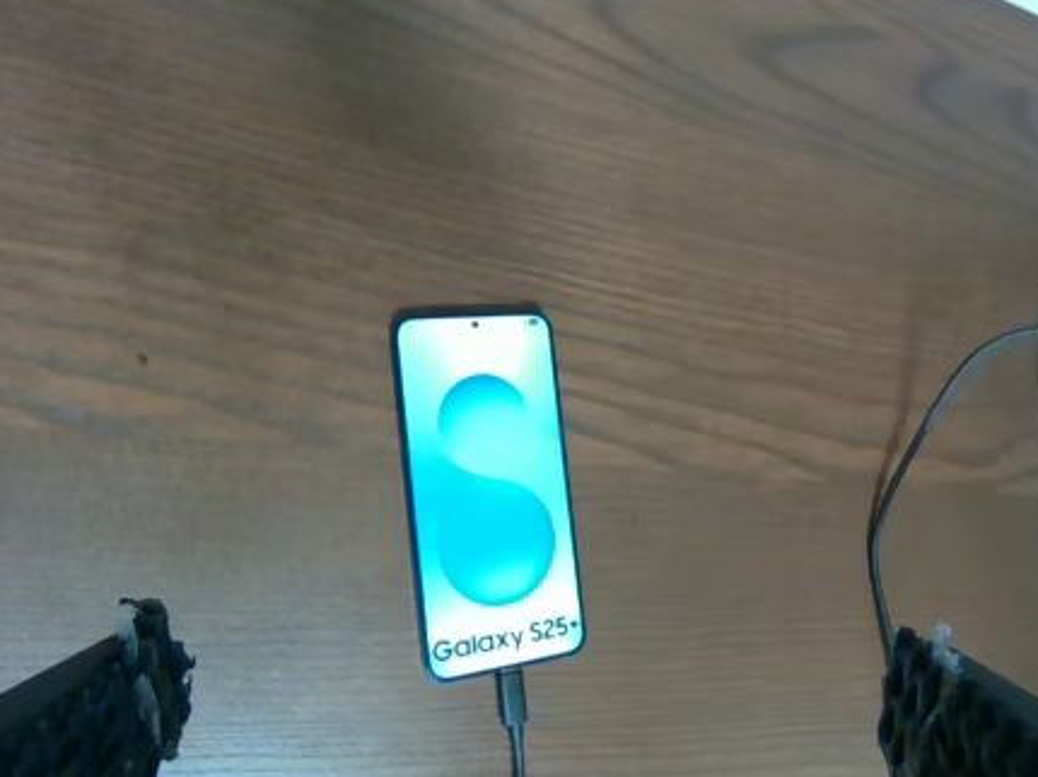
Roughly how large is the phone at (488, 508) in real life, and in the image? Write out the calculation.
Physical span ~ 15.9 cm
Edges: (466, 308), (506, 668)
Span in the image = sqrt((506 - 466)**2 + (668 - 308)**2) = 362 px
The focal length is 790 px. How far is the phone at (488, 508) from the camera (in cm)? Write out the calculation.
Distance from the camera = focal length * physical span / span in the image = 790 * 15.9 / 362 = 34.7 cm
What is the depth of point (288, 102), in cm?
33.8
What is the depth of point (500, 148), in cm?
37.7
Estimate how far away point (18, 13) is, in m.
0.299
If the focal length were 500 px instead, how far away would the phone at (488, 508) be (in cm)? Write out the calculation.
Distance from the camera = focal length * physical span / span in the image = 500 * 15.9 / 362 = 22.0 cm
